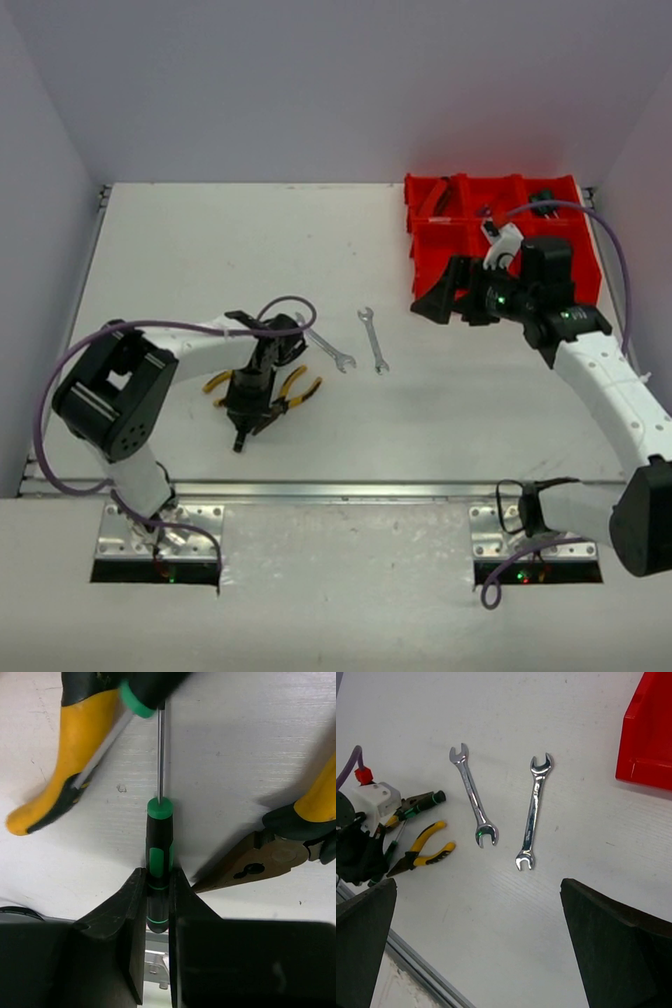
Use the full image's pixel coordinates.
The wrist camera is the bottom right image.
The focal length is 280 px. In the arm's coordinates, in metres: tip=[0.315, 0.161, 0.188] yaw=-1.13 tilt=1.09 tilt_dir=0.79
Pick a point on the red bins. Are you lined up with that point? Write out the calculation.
Red bins: pixel (666, 735)
Spot straight below the gripper: (576, 881)
Gap right in the picture ≈ 0.100 m
Gap up in the picture ≈ 0.145 m
Picture right, in the arm's axes = (cos(yaw), sin(yaw)) = (cos(-1.13), sin(-1.13)) = (0.427, -0.904)
Picture up, in the arm's axes = (-sin(yaw), cos(yaw)) = (0.904, 0.427)
Move = gap right * picture right + gap up * picture up = 0.100 * (0.427, -0.904) + 0.145 * (0.904, 0.427) = (0.174, -0.028) m
Goal = tip + move = (0.315, 0.161) + (0.174, -0.028) = (0.489, 0.133) m
Length of the move = sqrt(0.174^2 + (-0.028)^2) = 0.176 m
Lined up (within 0.02 m)? 0.176 >= 0.02, so no
